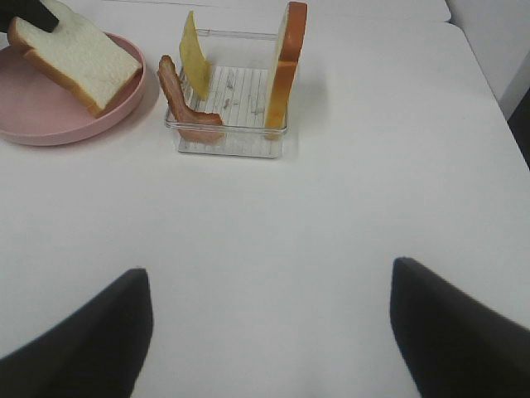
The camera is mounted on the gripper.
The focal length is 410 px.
What's the image-vertical offset of the brown bacon strip located at [170, 82] from the gripper's line in the wrist camera, in centimetres? 1.5 centimeters up.
What is the lateral distance, with direction, from the gripper tips to the brown bacon strip located at [170, 82], in centimetres? 9.3 centimeters to the left.
Approach-axis distance from fingertips to the brown bacon strip located at [170, 82], please. Use centimetres. ~35.1 centimeters.
